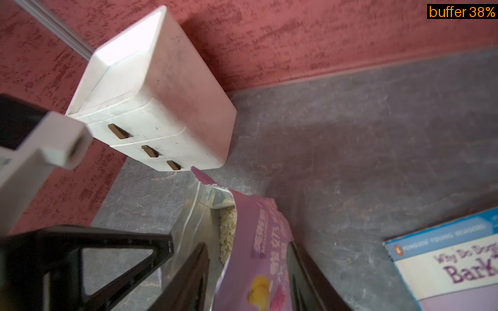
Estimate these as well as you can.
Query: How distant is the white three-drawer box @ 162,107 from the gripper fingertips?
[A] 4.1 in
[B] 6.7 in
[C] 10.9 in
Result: C
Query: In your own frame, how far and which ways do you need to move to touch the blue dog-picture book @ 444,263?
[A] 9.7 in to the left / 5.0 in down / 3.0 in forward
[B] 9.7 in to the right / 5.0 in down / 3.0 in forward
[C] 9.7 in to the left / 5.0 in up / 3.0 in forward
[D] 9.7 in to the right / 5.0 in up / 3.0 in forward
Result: B
